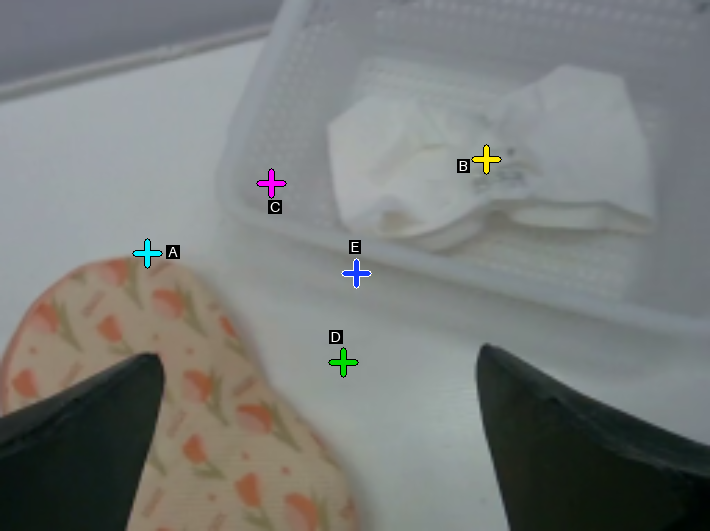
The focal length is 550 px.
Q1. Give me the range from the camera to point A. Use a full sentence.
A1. By my estimate, point A is 48.7 centimetres from the camera.

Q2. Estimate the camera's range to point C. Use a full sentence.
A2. Looking through the camera, point C is about 44.0 centimetres away.

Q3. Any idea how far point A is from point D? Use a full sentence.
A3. The distance separating point A and point D is roughly 20.5 centimetres.

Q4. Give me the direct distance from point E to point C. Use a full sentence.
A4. The 3D distance between point E and point C comes to 10.0 centimetres.

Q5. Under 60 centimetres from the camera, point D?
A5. yes

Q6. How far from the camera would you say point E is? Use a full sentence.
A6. The distance from the camera to point E comes out to 45.7 centimetres.

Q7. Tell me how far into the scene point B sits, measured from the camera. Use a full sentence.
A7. Point B has a depth from the camera of 40.5 centimetres.

